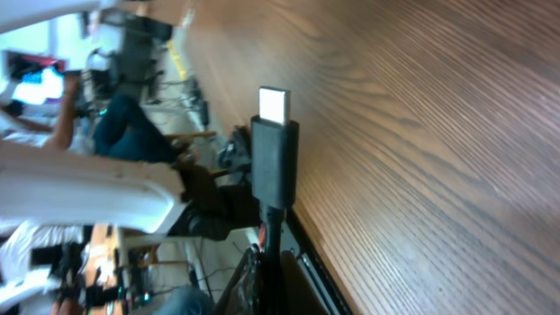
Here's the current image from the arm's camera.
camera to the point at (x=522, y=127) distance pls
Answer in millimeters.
Around 221 millimeters
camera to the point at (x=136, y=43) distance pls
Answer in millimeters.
Around 3261 millimeters
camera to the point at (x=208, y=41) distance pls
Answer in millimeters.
Around 646 millimeters
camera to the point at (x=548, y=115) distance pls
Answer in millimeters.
Around 210 millimeters
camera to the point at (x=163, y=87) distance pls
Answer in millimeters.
Around 3324 millimeters
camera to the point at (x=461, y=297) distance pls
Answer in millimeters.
Around 251 millimeters
